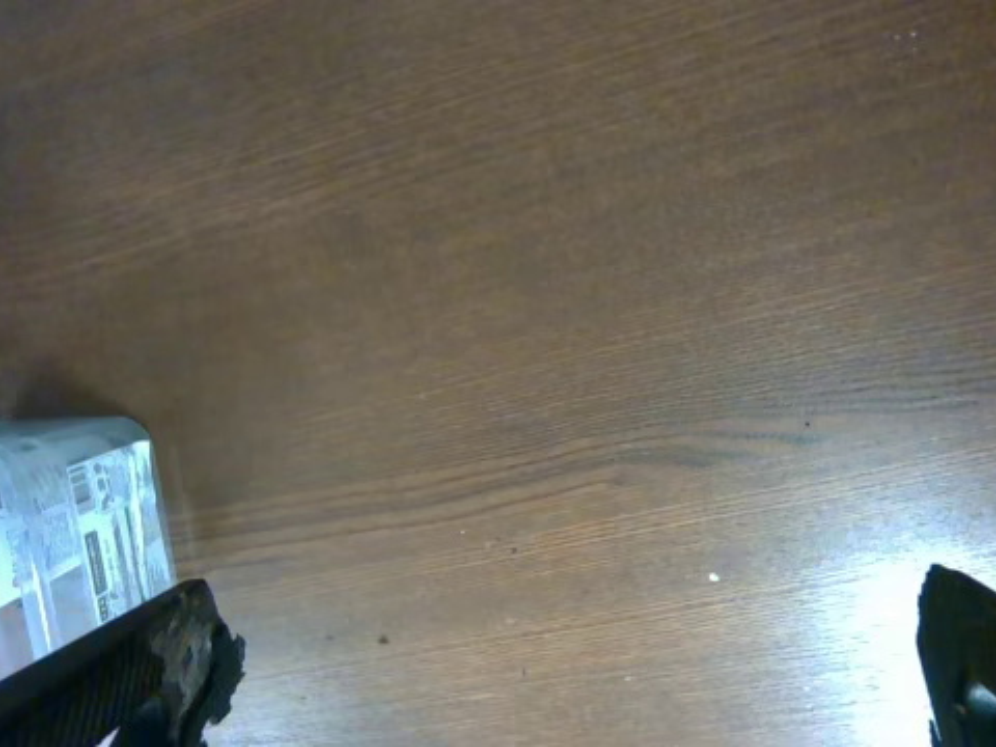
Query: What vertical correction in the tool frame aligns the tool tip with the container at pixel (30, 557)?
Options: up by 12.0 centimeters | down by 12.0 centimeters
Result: down by 12.0 centimeters
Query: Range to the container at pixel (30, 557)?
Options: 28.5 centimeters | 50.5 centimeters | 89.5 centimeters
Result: 28.5 centimeters
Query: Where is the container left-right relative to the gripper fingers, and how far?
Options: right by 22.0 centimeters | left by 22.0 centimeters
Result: left by 22.0 centimeters
